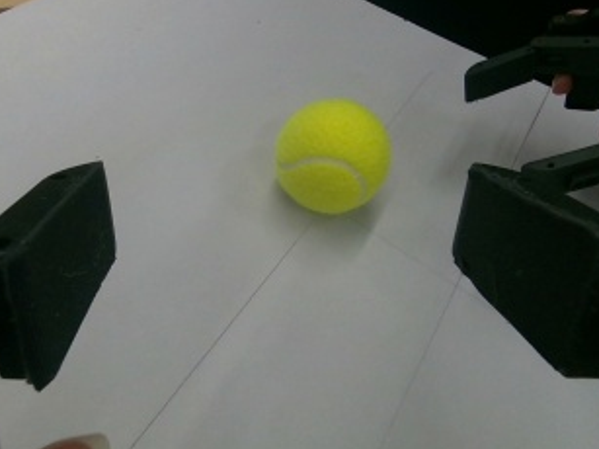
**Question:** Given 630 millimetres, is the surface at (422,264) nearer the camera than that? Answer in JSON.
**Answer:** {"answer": true}

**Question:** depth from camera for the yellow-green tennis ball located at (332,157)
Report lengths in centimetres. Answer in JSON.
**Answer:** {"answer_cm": 22.4}

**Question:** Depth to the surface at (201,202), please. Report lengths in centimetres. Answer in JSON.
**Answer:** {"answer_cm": 25.6}

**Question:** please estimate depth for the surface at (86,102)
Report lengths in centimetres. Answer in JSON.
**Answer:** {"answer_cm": 27.9}

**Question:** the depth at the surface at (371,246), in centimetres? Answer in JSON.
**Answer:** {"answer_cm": 26.7}

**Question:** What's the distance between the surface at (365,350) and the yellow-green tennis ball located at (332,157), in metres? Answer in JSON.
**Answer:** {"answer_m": 0.103}

